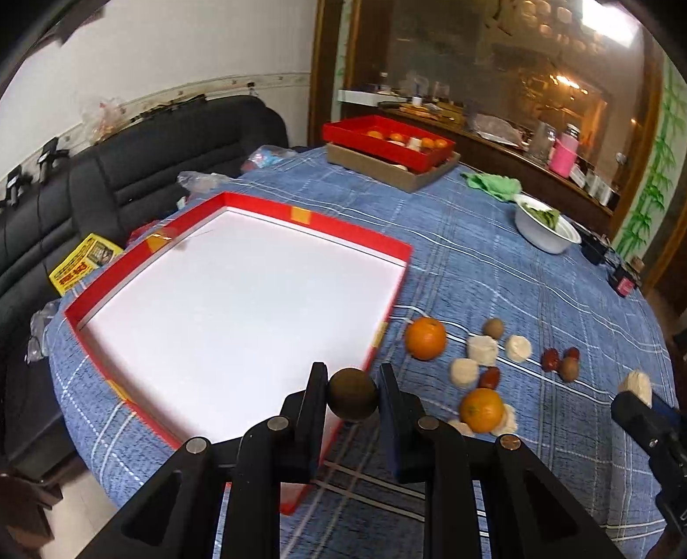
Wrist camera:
Euclidean distance the surface at (569, 302) to the surface at (481, 270): 15.7 centimetres.
front-most of the surface at (184, 235), the surface at (457, 350): The surface at (457, 350).
further back: the surface at (569, 302) or the surface at (492, 150): The surface at (492, 150).
the surface at (544, 266) depth from viewpoint: 33.9 centimetres.
the surface at (460, 271) distance from lens: 30.0 centimetres.
real distance the surface at (492, 150) to the surface at (460, 271): 69.4 centimetres.
the surface at (184, 235) ↔ the surface at (457, 350) distance: 32.8 centimetres.
